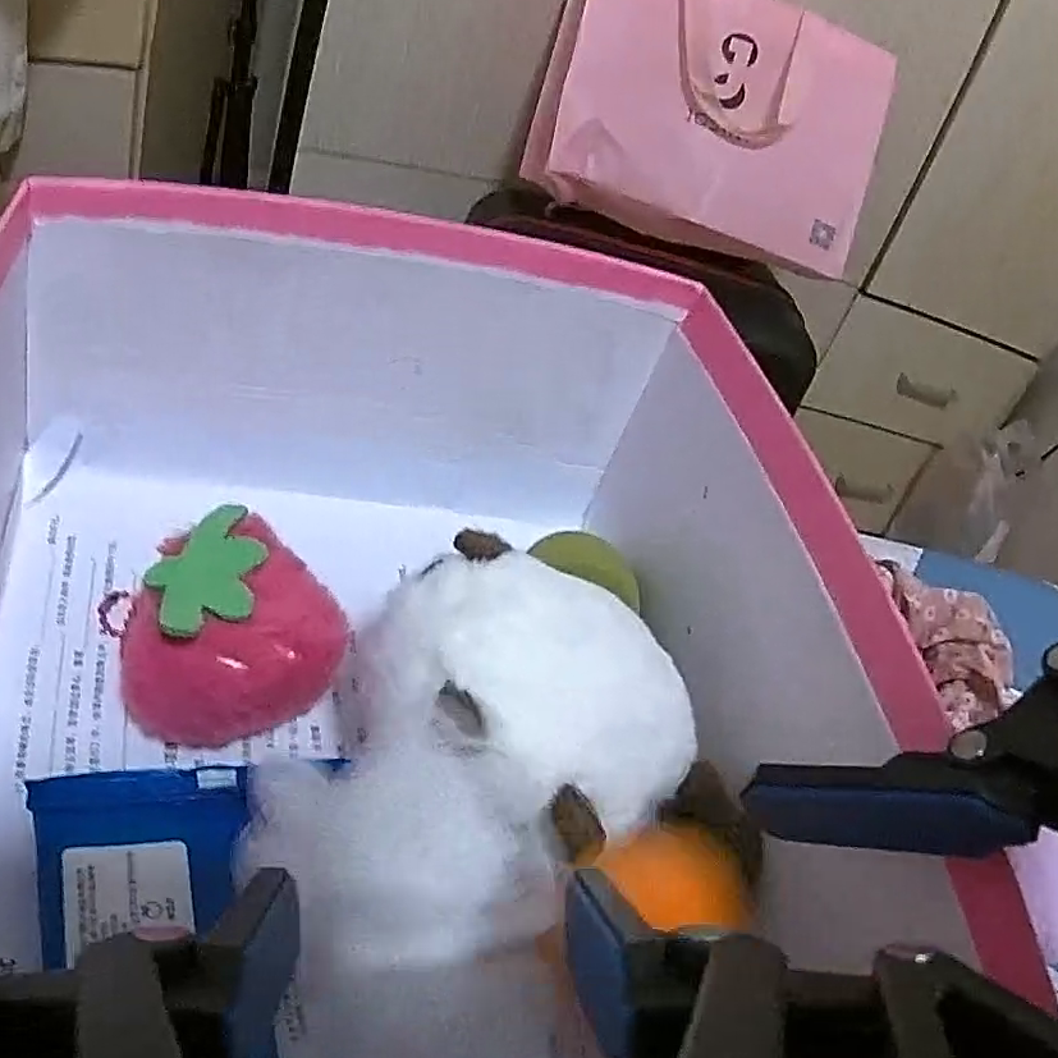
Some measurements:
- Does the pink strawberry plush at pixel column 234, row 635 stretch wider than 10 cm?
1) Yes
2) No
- 2
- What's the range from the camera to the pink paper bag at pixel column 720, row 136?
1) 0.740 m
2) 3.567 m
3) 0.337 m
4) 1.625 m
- 1
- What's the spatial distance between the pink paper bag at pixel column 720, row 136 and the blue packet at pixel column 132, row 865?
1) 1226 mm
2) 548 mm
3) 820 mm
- 3
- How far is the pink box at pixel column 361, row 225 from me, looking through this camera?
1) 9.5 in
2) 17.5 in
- 1
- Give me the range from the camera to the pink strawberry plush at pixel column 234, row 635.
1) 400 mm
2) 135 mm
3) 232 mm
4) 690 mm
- 3
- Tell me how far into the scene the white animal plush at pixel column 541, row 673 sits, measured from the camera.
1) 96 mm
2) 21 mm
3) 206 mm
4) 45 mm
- 3
